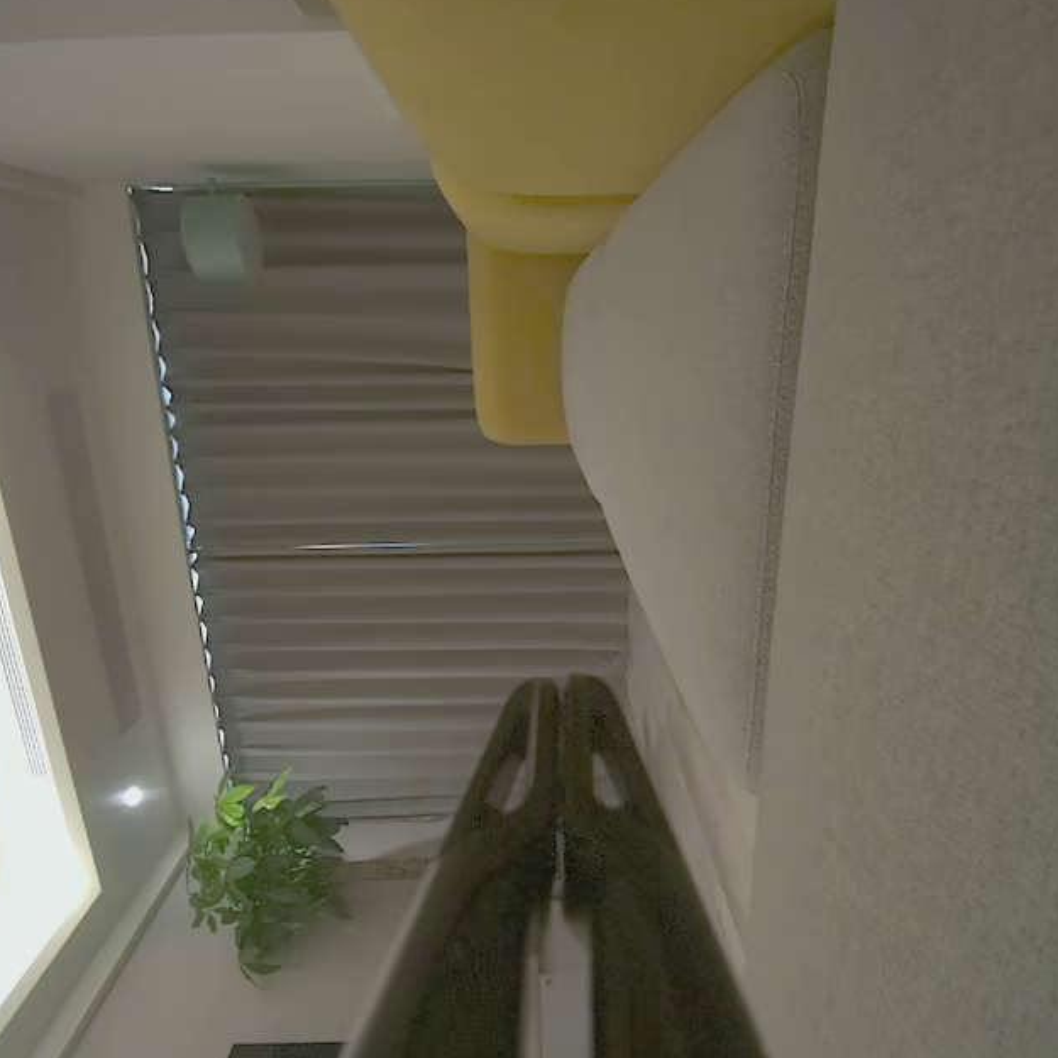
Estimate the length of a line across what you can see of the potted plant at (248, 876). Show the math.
True span: about 72.6 cm
Endpoints: (195, 918), (326, 816)
Span in the image = sqrt((326 - 195)^2 + (918 - 816)^2) = 166 px
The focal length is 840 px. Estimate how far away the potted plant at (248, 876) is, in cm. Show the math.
Distance from the camera = focal length * true span / span in the image = 840 * 72.6 / 166 = 367.4 cm
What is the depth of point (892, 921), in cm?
26.5
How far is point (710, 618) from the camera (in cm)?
66.7
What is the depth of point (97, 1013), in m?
3.260
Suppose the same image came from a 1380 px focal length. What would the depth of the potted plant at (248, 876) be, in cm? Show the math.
Distance from the camera = focal length * true span / span in the image = 1380 * 72.6 / 166 = 603.5 cm
